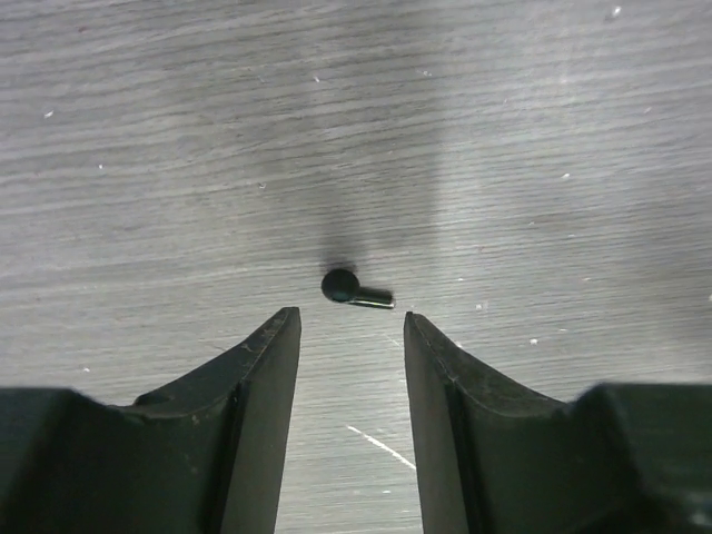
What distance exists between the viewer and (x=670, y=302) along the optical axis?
0.190 m

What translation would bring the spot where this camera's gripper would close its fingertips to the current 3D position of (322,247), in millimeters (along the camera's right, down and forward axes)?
(-11, -25, 24)

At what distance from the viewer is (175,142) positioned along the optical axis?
15.2 centimetres

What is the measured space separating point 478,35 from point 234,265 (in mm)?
121

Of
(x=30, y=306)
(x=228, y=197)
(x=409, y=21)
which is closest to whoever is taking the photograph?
(x=409, y=21)

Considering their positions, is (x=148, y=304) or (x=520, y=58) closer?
(x=520, y=58)

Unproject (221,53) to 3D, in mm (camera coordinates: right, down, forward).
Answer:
(-43, -69, 138)

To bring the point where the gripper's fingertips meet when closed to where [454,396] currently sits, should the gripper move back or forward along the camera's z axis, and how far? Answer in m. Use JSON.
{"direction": "back", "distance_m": 0.073}

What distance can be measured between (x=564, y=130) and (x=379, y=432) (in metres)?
0.166

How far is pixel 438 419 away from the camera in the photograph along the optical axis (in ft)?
0.274

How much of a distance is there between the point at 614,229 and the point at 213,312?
0.555ft

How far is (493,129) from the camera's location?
0.152 meters

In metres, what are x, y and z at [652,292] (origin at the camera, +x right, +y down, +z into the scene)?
(0.129, 0.010, 0.187)

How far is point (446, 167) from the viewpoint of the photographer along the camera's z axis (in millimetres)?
158

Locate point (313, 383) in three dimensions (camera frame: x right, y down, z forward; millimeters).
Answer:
(-21, 55, 209)

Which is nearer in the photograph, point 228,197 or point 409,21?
point 409,21

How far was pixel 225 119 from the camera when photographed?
148mm

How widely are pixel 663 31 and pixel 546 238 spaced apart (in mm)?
76

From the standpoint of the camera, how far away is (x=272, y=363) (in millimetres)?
99

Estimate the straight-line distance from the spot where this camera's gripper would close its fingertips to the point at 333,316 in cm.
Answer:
4.1

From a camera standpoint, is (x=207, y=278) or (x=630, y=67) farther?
(x=207, y=278)

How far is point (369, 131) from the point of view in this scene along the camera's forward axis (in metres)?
0.152

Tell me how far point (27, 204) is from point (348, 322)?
13.3 cm

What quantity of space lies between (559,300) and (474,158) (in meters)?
0.077

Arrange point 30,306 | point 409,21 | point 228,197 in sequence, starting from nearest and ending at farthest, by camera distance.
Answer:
point 409,21 → point 228,197 → point 30,306

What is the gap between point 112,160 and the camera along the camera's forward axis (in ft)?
0.507

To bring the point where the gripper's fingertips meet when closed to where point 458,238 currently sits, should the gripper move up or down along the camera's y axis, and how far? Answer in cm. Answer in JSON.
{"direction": "up", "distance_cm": 2.9}
